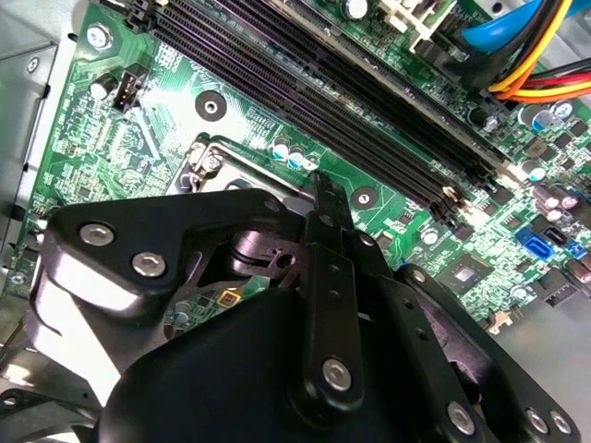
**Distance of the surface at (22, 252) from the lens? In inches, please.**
7.0 in

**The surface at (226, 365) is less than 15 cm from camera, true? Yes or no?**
yes

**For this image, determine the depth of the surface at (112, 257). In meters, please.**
0.069 m

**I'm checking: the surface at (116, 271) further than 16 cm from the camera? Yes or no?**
no

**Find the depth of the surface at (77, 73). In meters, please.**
0.133 m

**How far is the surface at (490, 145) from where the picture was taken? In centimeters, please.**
14.2 cm

